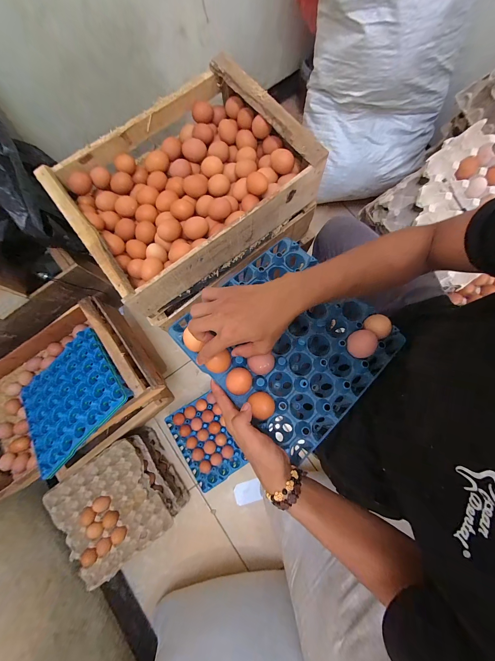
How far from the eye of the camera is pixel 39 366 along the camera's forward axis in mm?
786

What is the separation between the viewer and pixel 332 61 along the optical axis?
74.5 centimetres

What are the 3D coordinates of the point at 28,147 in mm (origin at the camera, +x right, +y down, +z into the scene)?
(-644, -539, 722)

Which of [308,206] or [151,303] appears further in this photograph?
[308,206]

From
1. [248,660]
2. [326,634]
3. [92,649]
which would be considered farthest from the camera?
[92,649]

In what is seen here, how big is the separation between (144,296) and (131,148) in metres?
0.378

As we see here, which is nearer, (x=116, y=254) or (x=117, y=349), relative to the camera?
(x=116, y=254)

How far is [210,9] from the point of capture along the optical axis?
805mm

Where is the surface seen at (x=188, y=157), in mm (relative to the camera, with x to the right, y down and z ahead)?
(-140, -414, 588)

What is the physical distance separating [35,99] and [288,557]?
1471 mm

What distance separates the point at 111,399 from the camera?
0.616m

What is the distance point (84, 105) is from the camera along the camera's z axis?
2.485ft

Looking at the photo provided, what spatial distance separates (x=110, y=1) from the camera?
25.54 inches

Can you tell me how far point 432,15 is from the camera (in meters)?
0.592

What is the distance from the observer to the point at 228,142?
59.1cm

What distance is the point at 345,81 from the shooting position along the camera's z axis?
0.752 m

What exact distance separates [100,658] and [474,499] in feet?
3.511

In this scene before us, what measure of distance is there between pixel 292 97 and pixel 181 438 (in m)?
1.619

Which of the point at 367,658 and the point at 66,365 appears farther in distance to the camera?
the point at 66,365

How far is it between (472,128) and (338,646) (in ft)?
3.704

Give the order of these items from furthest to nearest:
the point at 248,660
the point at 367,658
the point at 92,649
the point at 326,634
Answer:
the point at 92,649 → the point at 248,660 → the point at 326,634 → the point at 367,658

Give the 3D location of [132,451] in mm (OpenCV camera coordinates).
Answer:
(-378, 396, 803)

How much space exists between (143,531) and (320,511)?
2.329 feet
